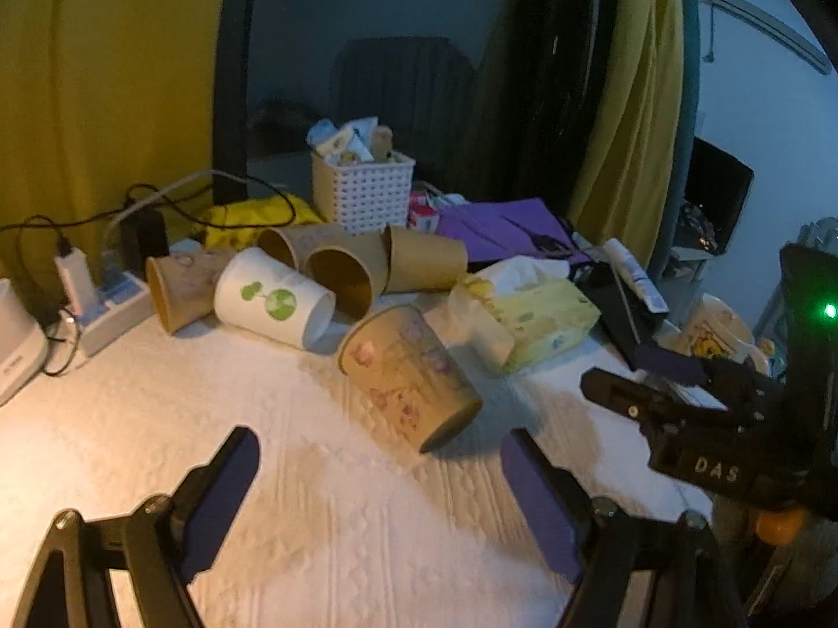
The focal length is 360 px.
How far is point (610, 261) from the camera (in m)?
0.378
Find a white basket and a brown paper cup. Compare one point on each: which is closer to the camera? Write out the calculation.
White basket: at (358, 197), depth ≈ 36.0 cm
Brown paper cup: at (394, 359), depth ≈ 21.2 cm
Comparison: 21.2 < 36.0
Closer to the camera: brown paper cup
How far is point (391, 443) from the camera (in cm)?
23.1
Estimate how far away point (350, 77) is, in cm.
44.5
